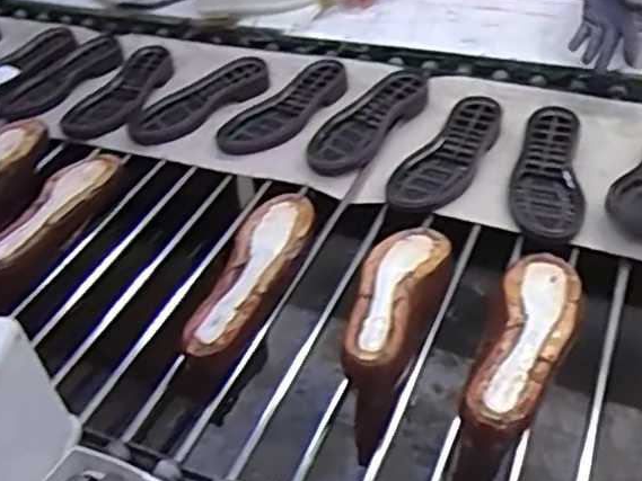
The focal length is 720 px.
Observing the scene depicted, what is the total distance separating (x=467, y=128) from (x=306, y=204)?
0.306 m

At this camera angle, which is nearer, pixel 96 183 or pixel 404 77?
pixel 96 183

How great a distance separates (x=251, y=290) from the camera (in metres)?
0.775

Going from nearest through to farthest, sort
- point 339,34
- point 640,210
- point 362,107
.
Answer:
point 640,210, point 362,107, point 339,34

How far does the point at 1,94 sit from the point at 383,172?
0.695 meters

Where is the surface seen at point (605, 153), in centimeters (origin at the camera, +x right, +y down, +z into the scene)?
(38.7, -11.8, 99.6)

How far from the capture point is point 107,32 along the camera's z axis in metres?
1.446

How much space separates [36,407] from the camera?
61.5 cm

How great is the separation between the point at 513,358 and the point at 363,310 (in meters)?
0.150

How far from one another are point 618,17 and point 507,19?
0.307 m

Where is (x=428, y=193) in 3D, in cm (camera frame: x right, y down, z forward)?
(14.2, -6.3, 96.2)

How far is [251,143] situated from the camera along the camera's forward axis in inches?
42.56

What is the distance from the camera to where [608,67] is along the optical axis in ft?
3.539

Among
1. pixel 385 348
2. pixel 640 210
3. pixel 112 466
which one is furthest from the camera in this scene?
pixel 640 210

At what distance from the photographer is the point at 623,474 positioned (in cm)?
83.3

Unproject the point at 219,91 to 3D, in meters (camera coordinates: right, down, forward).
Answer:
(-0.167, -0.245, 1.184)

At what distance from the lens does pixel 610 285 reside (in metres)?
0.865

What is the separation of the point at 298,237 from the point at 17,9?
3.512 ft

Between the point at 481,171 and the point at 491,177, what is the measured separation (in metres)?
0.018

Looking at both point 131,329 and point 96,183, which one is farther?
point 96,183

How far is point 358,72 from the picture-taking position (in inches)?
47.48

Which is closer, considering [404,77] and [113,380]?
[113,380]

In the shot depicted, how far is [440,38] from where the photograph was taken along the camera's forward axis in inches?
50.48
